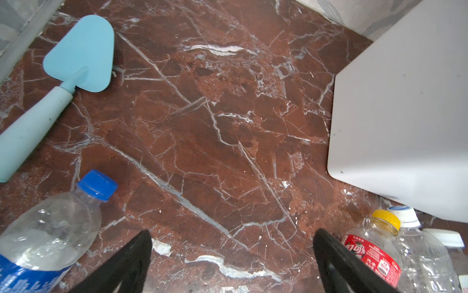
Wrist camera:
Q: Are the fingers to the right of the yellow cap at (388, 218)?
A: No
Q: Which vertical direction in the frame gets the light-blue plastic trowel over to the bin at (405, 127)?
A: down
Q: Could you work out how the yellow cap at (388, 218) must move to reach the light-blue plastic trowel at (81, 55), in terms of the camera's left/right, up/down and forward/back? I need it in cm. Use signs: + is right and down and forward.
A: -40.3, -19.8, -2.2
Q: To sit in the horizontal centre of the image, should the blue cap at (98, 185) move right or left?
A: right
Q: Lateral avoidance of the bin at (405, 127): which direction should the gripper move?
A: left
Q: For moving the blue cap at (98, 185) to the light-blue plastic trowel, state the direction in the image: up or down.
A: up
